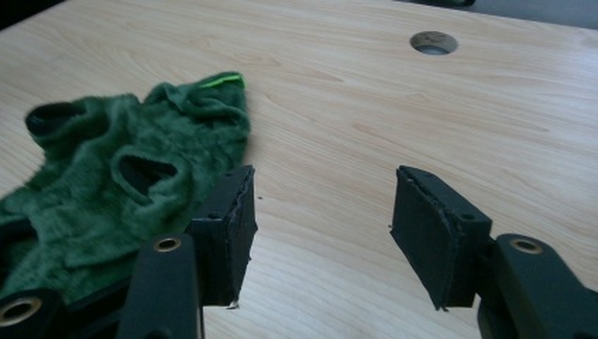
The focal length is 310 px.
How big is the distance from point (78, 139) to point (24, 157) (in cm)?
7.7

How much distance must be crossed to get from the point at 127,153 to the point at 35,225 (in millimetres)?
70

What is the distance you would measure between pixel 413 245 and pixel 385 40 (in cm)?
31.1

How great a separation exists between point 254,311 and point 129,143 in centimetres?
17.0

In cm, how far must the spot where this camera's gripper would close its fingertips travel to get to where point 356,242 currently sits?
9.6

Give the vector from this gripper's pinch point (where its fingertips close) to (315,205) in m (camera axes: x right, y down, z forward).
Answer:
(0.003, 0.019, 0.103)

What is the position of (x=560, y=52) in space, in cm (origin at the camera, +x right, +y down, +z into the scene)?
(26.1, -11.5, 30.3)

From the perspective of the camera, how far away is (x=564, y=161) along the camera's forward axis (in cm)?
22.1

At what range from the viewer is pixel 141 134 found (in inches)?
9.97

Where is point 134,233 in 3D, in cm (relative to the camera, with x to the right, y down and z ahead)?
(-9.9, 3.9, 18.5)

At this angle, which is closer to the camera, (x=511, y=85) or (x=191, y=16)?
(x=511, y=85)

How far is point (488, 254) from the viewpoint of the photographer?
0.228 ft

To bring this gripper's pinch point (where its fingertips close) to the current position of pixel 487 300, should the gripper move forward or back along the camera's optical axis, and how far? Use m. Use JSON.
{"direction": "back", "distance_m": 0.044}

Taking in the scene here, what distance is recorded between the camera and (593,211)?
0.642 ft

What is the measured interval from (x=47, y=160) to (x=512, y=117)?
1.225 ft

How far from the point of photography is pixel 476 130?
0.813ft

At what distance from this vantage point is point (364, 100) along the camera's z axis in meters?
0.281

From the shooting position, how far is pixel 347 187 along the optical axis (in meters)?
0.223

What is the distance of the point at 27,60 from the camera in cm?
38.2

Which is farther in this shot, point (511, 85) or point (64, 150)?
point (511, 85)

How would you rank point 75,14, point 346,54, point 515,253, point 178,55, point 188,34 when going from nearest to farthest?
point 515,253, point 346,54, point 178,55, point 188,34, point 75,14

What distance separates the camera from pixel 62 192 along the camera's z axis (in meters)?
0.207

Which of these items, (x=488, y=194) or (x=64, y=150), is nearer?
(x=488, y=194)

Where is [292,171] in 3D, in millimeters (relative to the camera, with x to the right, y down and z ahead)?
(-4, 2, 236)

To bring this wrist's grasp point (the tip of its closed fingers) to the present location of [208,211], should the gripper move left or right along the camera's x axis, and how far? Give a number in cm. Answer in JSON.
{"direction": "left", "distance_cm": 3.1}

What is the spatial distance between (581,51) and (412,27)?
6.46 inches

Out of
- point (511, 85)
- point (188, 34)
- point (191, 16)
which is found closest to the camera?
point (511, 85)
